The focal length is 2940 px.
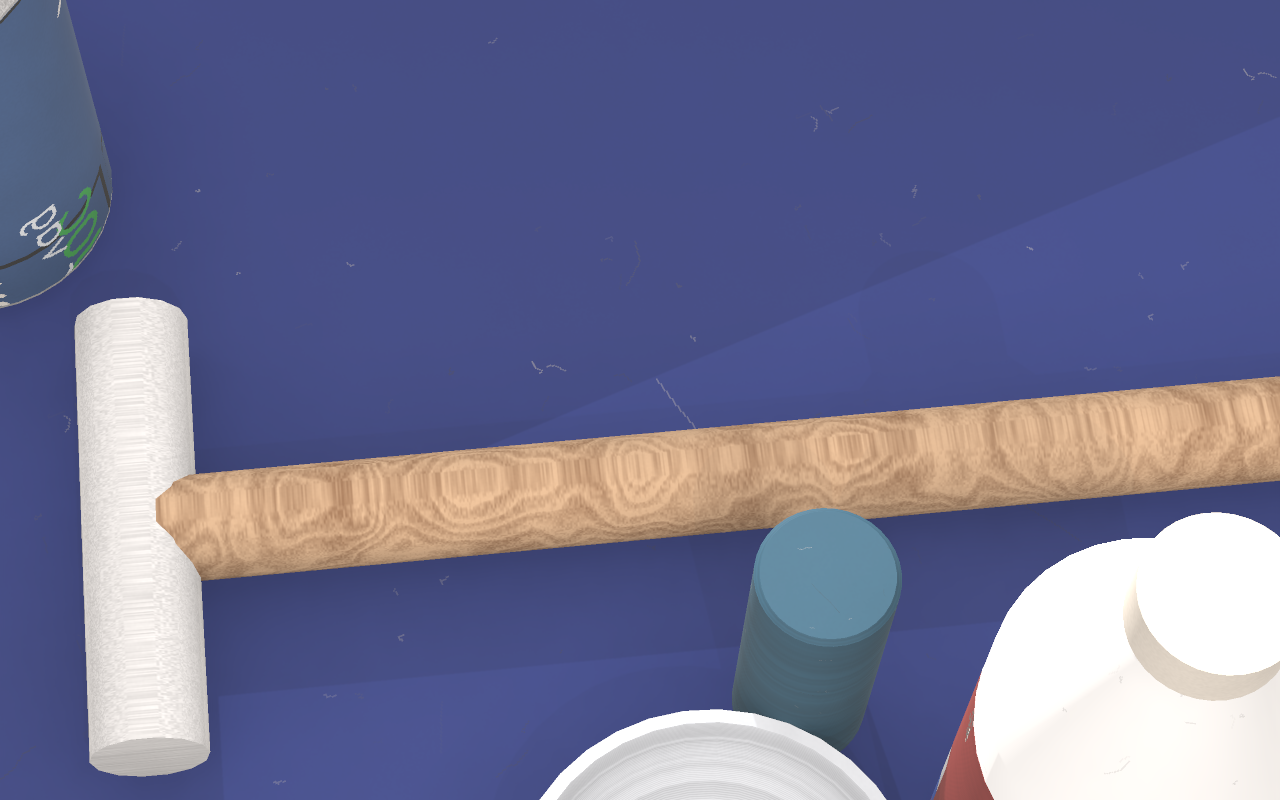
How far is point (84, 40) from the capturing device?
29.81 inches

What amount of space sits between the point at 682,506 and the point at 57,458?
0.152m

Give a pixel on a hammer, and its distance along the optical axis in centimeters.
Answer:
[541,498], 68.0 centimeters

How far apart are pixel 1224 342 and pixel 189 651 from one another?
10.45 inches

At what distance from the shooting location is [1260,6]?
77.2 cm

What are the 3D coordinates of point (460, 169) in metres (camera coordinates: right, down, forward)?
(-0.045, -0.058, 0.744)

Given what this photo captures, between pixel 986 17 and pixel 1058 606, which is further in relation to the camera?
pixel 986 17

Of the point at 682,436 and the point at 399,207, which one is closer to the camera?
the point at 682,436

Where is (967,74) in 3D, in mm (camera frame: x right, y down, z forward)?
(85, -84, 761)

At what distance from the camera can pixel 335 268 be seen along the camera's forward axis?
2.400 ft

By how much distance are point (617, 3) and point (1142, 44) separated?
0.451 ft

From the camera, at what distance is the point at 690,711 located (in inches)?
25.79

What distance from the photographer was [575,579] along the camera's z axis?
0.698m

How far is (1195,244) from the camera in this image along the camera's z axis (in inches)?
29.20

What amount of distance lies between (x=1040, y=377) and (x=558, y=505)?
12.9 cm

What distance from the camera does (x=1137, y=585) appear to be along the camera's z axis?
504 millimetres

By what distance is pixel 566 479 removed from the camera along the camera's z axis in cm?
68.1

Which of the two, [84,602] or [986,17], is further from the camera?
[986,17]
